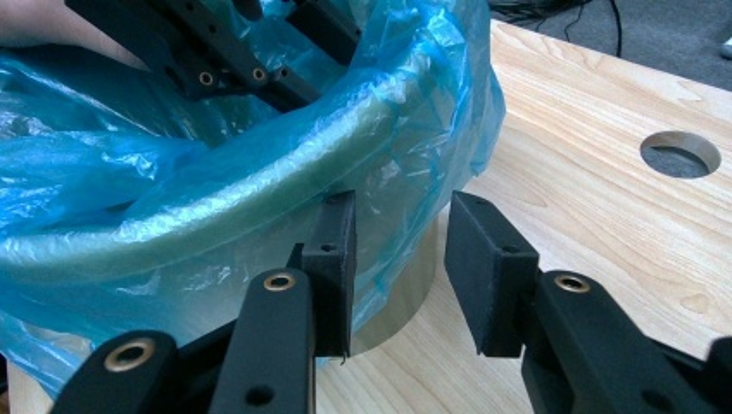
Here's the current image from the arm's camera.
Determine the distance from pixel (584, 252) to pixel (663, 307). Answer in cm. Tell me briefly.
About 5.3 cm apart.
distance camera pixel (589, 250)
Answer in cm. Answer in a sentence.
It's about 25.9 cm away.
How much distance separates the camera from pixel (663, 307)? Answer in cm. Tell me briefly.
Depth: 22.8 cm.
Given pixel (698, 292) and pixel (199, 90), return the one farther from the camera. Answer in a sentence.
That's pixel (698, 292).
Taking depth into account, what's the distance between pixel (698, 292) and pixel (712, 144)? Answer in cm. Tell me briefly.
Close to 13.1 cm.
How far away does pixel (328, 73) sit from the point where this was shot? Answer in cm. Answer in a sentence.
I'd estimate 22.8 cm.
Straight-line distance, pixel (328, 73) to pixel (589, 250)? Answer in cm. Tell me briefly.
approx 21.3 cm
